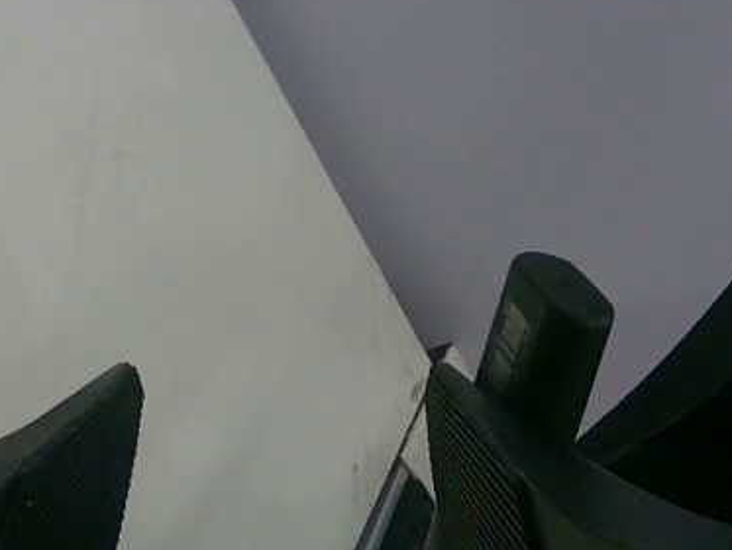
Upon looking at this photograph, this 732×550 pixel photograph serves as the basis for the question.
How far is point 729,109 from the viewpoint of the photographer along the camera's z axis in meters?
0.617

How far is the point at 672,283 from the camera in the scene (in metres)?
0.681

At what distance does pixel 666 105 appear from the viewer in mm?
629

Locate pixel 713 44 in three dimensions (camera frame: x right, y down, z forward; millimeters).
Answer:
(265, -176, 603)

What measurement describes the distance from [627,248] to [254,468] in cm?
39.7

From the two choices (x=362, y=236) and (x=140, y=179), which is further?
(x=362, y=236)

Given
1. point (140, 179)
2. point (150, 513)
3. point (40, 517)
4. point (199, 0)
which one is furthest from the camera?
point (199, 0)

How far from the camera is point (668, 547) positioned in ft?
0.224

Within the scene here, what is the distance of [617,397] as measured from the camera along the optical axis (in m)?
0.732

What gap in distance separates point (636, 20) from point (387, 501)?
41.6 cm

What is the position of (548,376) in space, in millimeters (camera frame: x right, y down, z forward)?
(29, 16, 126)

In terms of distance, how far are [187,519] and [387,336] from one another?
0.312m

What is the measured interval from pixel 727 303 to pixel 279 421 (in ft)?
1.135

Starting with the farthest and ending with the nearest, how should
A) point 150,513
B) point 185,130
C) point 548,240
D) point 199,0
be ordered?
point 548,240
point 199,0
point 185,130
point 150,513

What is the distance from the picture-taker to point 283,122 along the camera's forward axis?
25.63 inches

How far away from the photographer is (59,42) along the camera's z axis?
0.441m

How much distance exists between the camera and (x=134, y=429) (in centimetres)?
14.3

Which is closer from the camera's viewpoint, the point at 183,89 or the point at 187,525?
the point at 187,525

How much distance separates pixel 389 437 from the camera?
607mm

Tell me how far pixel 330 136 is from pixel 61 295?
388 mm

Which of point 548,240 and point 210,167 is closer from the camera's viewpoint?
point 210,167

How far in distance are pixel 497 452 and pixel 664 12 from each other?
1.942ft

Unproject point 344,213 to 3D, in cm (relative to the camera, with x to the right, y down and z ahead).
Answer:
(-2.0, -5.5, 69.2)
